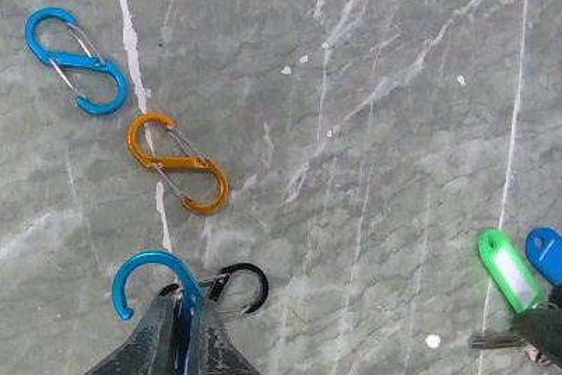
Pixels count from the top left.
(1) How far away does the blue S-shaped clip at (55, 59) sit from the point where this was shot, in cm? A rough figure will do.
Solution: About 23 cm.
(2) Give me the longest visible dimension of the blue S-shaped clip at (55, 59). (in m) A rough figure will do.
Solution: About 0.05 m.
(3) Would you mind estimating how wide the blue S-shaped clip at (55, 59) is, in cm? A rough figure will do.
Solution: About 2 cm.
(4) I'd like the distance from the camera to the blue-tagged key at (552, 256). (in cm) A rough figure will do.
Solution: About 27 cm.
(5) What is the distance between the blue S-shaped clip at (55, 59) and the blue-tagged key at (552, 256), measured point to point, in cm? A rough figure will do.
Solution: About 26 cm.
